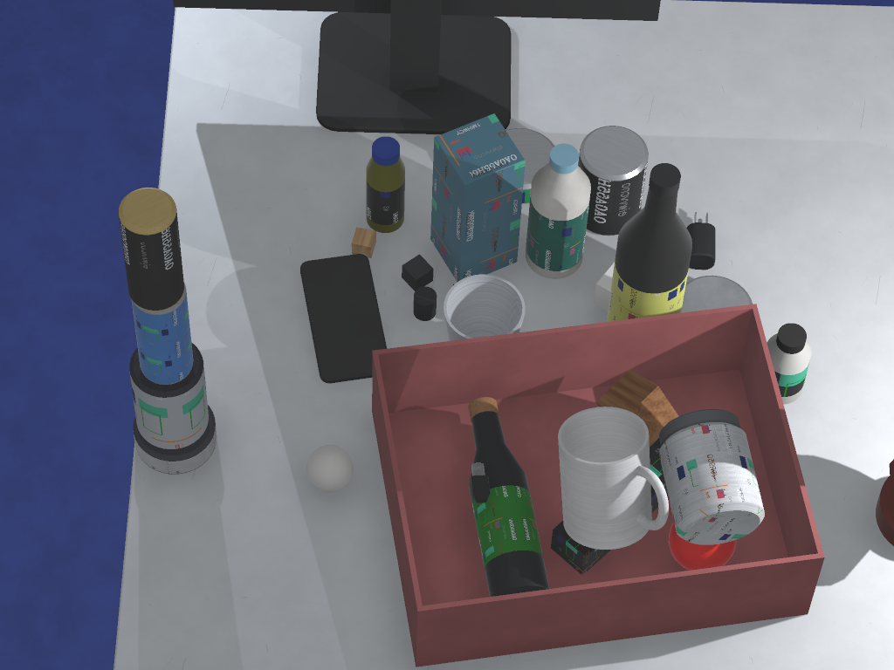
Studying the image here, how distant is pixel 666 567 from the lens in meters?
2.744

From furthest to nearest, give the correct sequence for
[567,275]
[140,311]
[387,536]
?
[567,275] → [387,536] → [140,311]

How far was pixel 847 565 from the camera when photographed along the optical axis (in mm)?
2754

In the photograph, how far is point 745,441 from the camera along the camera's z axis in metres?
2.665

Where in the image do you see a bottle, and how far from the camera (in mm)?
(505, 510), 2707 mm

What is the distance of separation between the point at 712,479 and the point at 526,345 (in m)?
0.264

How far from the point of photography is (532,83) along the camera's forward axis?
3.087 m

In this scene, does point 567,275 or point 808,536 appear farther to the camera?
point 567,275

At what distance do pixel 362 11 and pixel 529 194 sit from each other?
0.900ft

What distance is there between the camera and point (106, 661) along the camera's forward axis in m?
3.585

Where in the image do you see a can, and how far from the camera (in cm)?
[170,406], 269.3 cm

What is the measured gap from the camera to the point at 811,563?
2628 mm

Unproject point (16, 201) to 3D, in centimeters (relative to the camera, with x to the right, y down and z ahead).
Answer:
(-63.7, -19.7, 399.2)

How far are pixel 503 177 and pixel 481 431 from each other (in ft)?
0.868

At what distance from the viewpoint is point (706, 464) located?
2630 mm

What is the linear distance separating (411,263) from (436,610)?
0.478 metres

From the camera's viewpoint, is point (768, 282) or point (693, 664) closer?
point (693, 664)

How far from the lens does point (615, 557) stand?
274.9 centimetres

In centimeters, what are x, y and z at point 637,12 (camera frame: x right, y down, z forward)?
(21.1, -35.6, 298.3)
